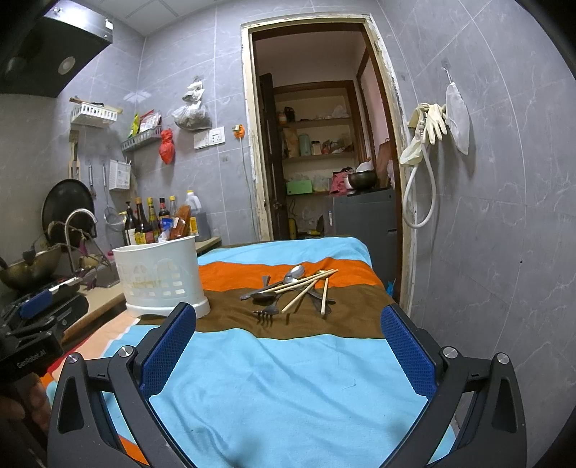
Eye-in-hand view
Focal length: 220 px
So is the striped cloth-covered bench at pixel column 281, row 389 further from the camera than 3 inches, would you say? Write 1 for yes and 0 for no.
1
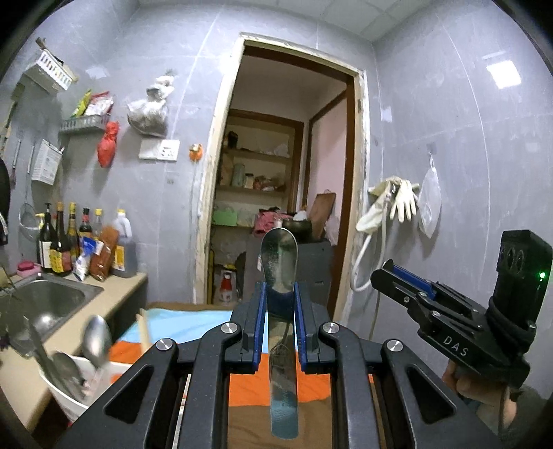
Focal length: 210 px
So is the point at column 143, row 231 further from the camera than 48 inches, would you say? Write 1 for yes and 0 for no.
0
